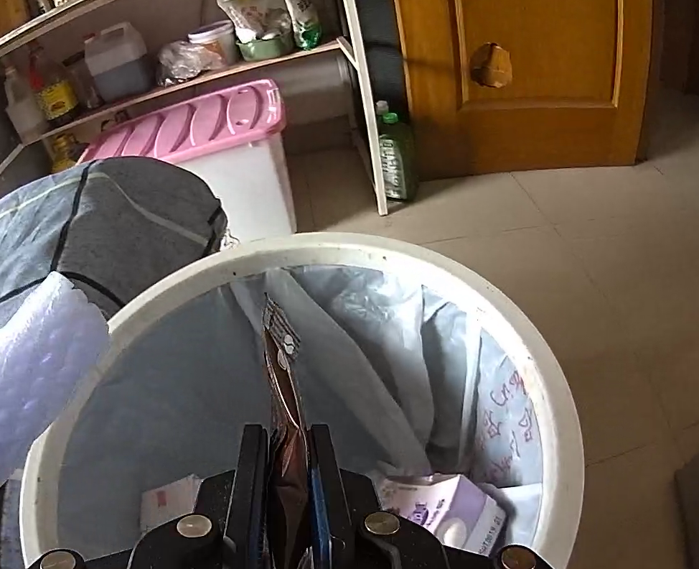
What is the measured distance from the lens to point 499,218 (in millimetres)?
1065

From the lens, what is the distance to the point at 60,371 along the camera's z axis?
10.3cm

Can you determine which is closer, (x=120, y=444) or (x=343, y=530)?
(x=343, y=530)

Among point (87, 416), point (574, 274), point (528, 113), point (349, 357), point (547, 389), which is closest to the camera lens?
point (547, 389)

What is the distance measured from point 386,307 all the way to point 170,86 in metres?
1.076

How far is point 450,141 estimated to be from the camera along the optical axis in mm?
1128

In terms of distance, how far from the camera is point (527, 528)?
0.449 ft

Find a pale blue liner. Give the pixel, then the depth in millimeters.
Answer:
(565, 422), 145 millimeters

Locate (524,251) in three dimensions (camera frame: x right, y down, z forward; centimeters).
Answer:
(41.0, -8.2, 97.3)

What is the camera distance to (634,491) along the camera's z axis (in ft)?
1.808

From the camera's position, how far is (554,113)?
1.077m

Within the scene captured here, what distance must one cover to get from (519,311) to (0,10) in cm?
149.1

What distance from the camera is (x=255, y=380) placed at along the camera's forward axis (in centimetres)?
26.8

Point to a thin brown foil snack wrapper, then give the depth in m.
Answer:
(285, 394), 0.126 m

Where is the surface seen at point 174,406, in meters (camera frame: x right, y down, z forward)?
(-0.102, 0.071, 0.237)

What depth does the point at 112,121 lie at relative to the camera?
1113mm

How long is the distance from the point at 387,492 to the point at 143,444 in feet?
0.452

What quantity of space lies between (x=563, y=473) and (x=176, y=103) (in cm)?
131.2

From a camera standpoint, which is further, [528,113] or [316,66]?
[316,66]
